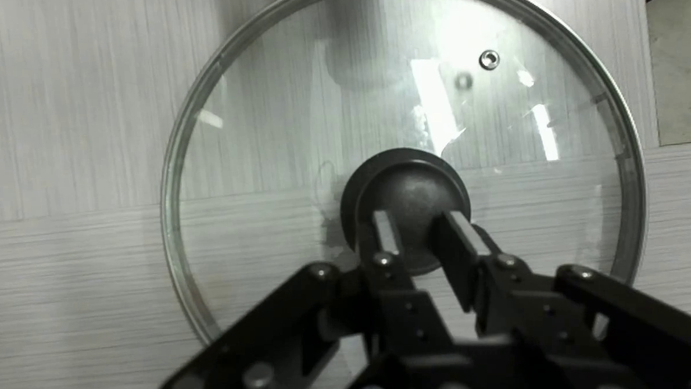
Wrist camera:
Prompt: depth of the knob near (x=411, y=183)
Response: around 177 millimeters

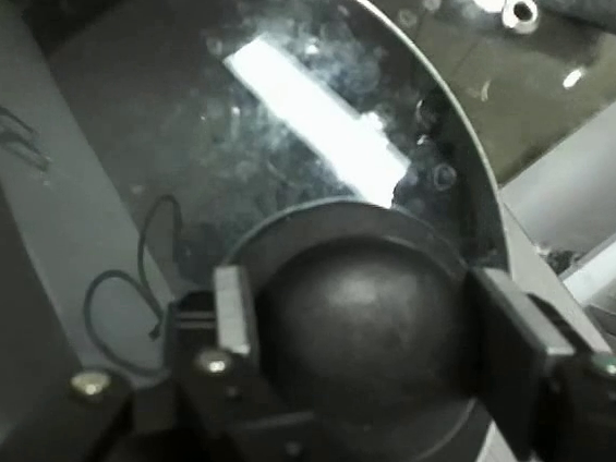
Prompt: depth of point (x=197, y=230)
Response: around 205 millimeters

